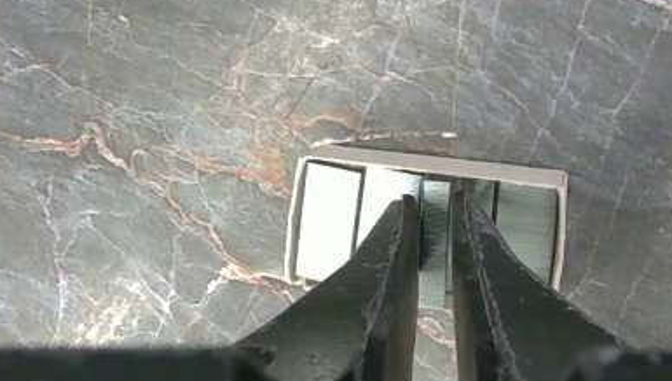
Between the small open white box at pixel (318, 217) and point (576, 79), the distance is 6.3 cm.
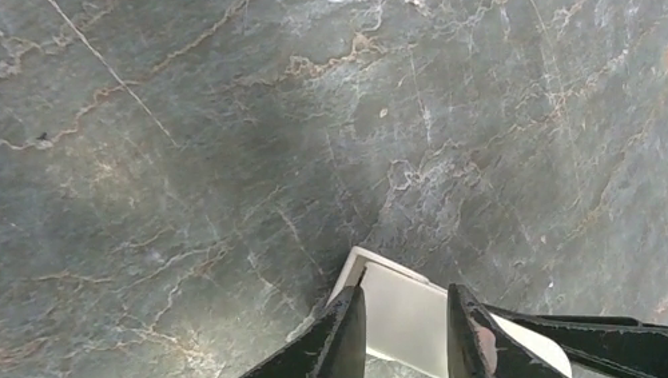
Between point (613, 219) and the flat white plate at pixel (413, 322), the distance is 17.2 cm.
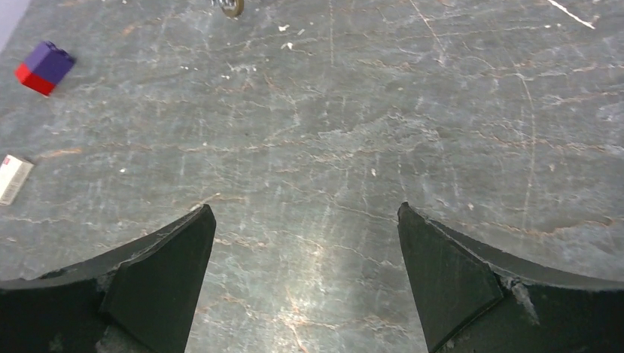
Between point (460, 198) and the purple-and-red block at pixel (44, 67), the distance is 50.9 cm.
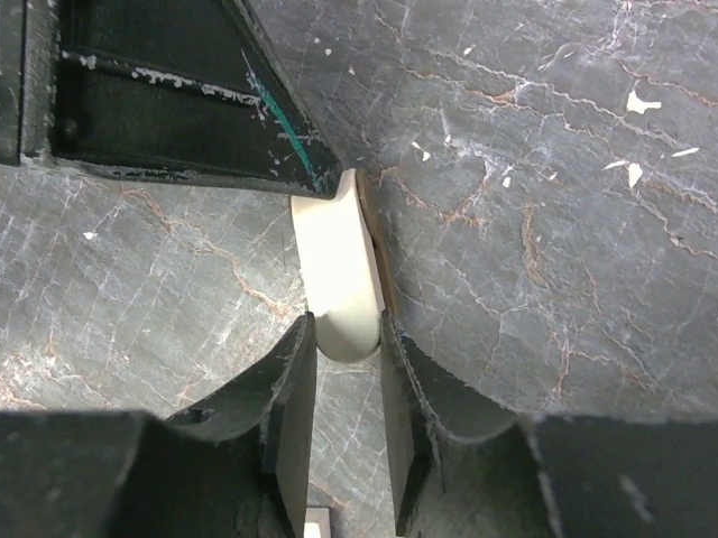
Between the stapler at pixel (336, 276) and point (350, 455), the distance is 7.2 cm.
